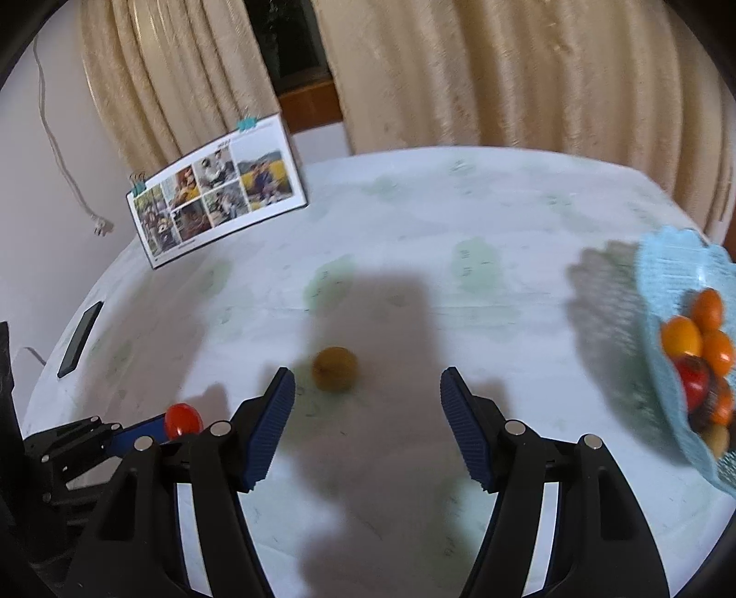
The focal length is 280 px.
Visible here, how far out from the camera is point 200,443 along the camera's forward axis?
0.211 ft

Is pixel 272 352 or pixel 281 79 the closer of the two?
pixel 272 352

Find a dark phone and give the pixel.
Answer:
(81, 339)

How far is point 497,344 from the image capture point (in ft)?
0.534

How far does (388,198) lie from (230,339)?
9.43 inches

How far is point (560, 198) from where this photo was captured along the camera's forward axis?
0.856 feet

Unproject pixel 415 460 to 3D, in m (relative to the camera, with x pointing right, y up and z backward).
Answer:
(0.026, -0.081, -0.128)

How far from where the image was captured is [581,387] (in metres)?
0.125

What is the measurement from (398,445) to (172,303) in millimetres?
304

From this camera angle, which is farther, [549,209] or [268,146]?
[268,146]

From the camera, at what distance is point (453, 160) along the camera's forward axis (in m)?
0.362

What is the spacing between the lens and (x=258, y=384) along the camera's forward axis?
0.599 ft

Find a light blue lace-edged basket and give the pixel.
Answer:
(661, 294)

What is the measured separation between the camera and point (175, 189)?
333 mm

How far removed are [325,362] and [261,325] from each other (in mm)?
92

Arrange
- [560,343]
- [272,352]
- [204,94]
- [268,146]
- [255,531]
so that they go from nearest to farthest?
[255,531], [560,343], [272,352], [268,146], [204,94]

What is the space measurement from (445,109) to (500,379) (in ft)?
1.703

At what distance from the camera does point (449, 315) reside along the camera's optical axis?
18.8 cm

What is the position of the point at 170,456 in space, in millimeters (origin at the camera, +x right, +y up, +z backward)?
(-61, -49, -64)
